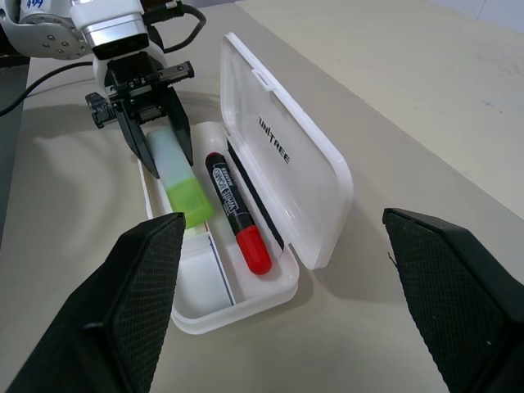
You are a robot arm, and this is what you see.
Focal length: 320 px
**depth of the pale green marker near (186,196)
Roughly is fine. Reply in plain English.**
Estimated at 24 centimeters.

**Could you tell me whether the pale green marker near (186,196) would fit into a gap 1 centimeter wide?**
No.

